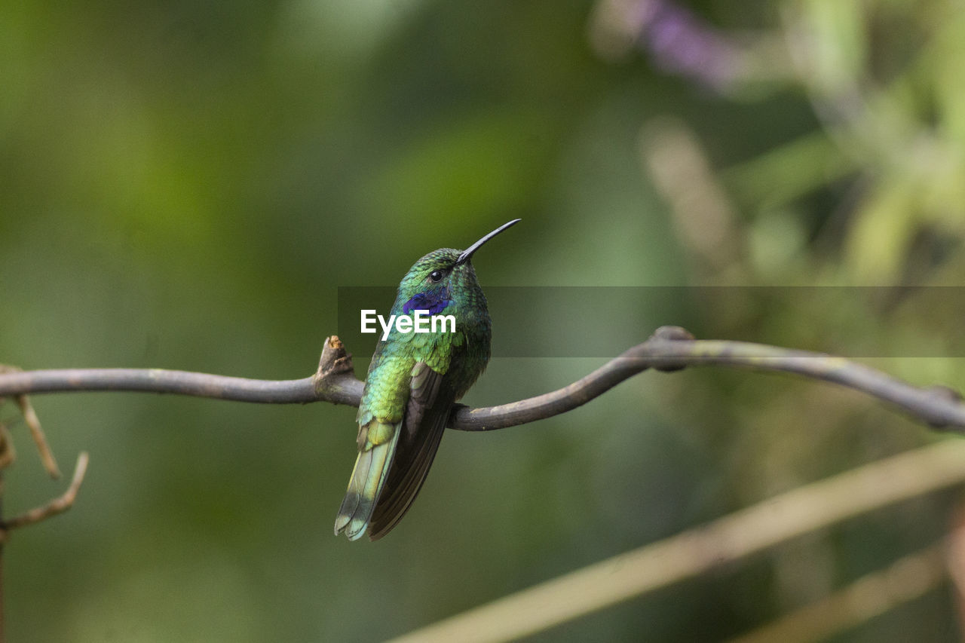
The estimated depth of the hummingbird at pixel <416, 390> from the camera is 35 centimetres.
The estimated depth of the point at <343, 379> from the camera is 33 centimetres.
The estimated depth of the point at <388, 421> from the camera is 35 centimetres.
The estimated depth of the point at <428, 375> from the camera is 36 centimetres.
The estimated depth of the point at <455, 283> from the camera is 39 centimetres.
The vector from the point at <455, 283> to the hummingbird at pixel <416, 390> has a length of 5 centimetres.
